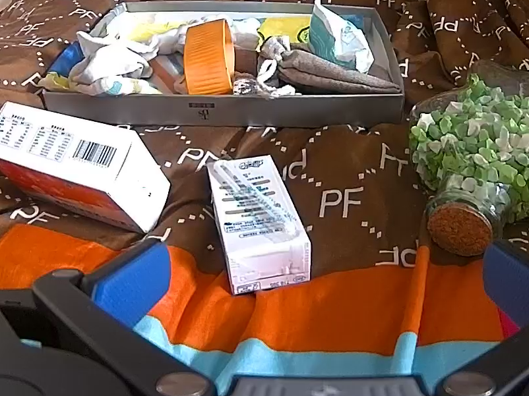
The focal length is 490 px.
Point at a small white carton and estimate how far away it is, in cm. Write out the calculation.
Location: (262, 222)
Edges: (218, 231), (297, 213)
Apparent span = sqrt((297 - 218)**2 + (231 - 213)**2) = 81 px
Real span ~ 5.3 cm
Depth = focal length * real span / apparent span = 490 * 5.3 / 81 = 32.1 cm
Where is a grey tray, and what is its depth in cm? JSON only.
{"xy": [222, 114], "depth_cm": 43.2}
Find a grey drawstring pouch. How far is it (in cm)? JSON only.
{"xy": [321, 70], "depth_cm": 44.3}
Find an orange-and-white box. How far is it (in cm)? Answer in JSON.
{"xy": [77, 163], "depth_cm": 28.4}
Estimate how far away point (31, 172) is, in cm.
28.7
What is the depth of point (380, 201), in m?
0.358
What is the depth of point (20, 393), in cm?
4.4
